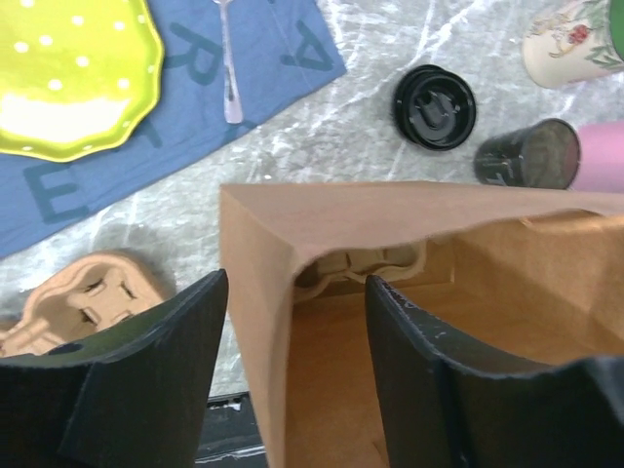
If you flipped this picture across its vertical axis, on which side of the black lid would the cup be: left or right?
left
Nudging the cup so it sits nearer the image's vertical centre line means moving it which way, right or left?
left
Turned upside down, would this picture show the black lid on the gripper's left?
yes
